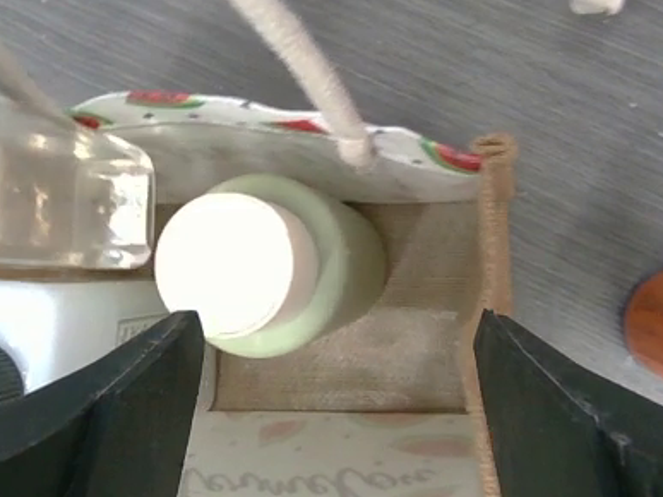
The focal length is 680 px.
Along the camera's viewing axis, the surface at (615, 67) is 34.2 centimeters out.
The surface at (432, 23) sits 36.2 centimeters from the camera.
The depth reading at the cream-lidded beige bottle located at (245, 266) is 21.4 centimeters.
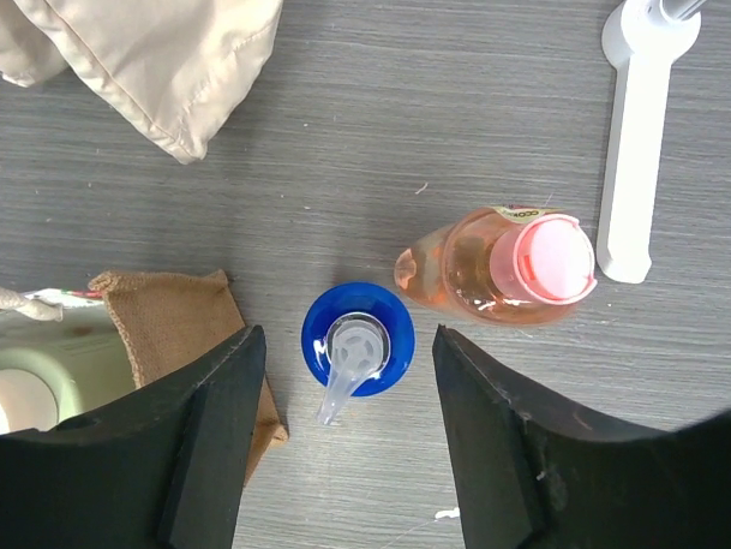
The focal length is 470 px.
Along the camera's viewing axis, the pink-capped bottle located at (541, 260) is 15.5 centimeters out.
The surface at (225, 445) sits 10.6 centimeters from the camera.
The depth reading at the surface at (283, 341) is 35.9 centimeters.
